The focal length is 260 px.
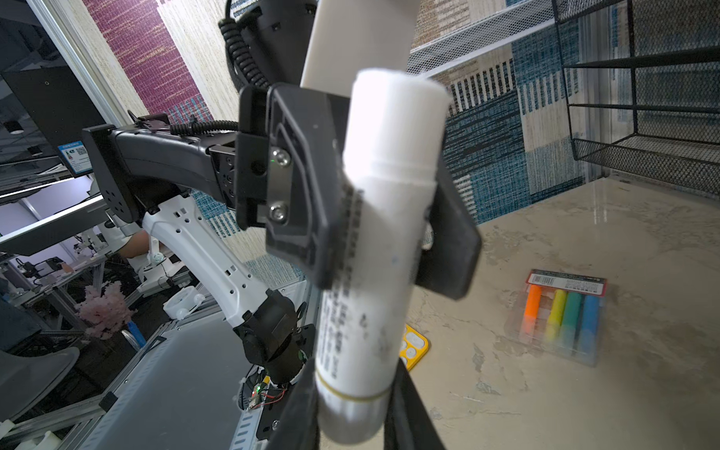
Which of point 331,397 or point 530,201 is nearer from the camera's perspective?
point 331,397

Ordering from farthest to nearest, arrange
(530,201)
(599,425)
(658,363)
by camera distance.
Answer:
(530,201), (658,363), (599,425)

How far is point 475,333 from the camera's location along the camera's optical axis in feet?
1.321

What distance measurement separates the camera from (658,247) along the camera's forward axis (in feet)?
1.354

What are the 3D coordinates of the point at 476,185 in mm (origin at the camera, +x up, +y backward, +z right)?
(95, -688, 299)

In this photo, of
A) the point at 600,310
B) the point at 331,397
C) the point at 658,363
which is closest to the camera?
the point at 331,397

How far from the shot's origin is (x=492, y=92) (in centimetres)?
61.3

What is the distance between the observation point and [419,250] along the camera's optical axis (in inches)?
2.63

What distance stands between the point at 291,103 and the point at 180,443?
1.867ft

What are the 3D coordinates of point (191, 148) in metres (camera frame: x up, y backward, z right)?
(0.069, -0.251, -0.163)

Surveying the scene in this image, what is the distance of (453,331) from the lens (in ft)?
1.377

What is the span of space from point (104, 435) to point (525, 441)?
2.365ft

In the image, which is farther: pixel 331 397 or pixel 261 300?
pixel 261 300

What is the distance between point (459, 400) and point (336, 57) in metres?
0.373

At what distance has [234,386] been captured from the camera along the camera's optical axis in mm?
488

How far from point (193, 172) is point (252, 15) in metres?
0.160

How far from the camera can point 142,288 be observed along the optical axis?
114.2 cm

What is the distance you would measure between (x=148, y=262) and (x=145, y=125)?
1.127 m

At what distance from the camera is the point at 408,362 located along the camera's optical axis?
393 mm

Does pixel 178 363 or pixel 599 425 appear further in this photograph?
pixel 178 363

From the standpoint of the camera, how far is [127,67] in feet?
1.825

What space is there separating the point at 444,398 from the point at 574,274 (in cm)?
26.3

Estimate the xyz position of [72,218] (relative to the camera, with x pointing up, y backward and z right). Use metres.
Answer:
(0.016, -0.660, -0.740)
